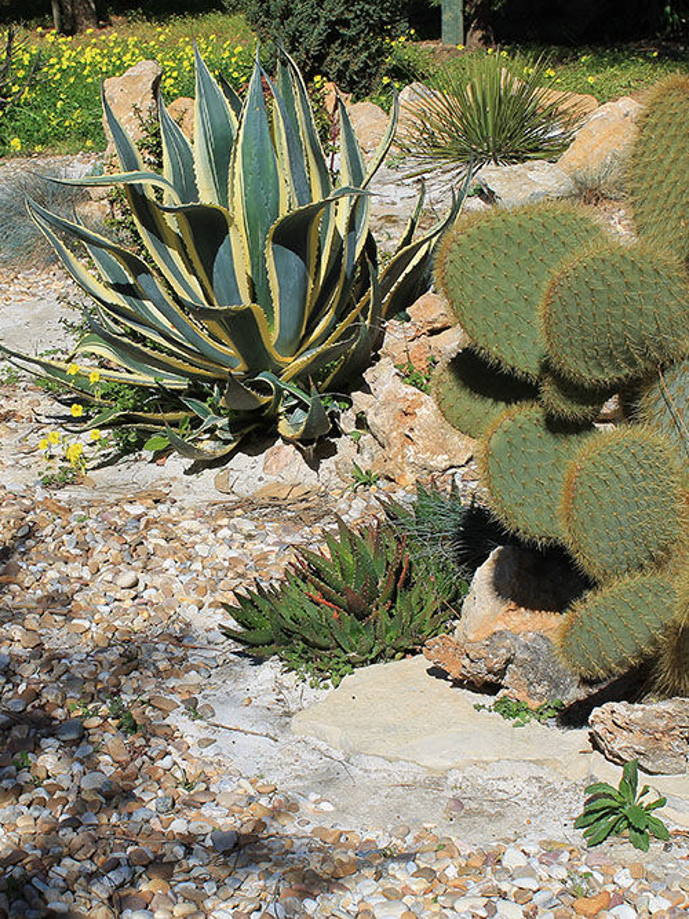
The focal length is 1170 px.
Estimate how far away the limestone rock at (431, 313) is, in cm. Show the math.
Endpoints: (410, 321), (448, 305)
Real span ≈ 19.1 cm
Apparent span = √((448 - 410)² + (321 - 305)²) = 41 px
Distance = focal length · real span / apparent span = 1170 · 19.1 / 41 = 545.0 cm
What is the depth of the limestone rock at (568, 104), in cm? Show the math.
Endpoints: (545, 97), (599, 106)
Real span ≈ 38.4 cm
Apparent span = √((599 - 545)² + (106 - 97)²) = 55 px
Distance = focal length · real span / apparent span = 1170 · 38.4 / 55 = 816.9 cm
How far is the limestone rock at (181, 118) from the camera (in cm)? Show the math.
Endpoints: (187, 97), (187, 139)
Real span ≈ 30.5 cm
Apparent span = 139 - 97 = 42 px
Distance = focal length · real span / apparent span = 1170 · 30.5 / 42 = 849.6 cm
